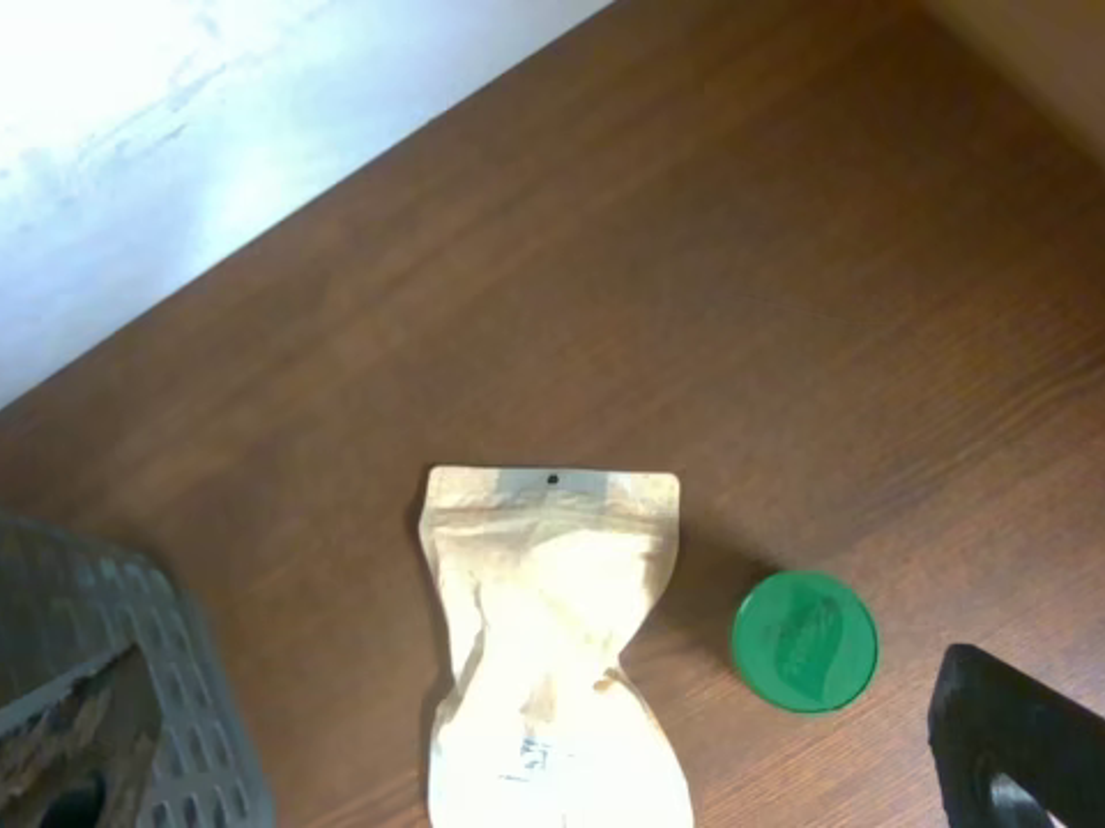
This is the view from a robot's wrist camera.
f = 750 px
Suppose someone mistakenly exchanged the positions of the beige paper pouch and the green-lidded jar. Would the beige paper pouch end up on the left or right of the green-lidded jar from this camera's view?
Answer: right
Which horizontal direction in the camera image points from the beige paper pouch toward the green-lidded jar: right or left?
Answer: right
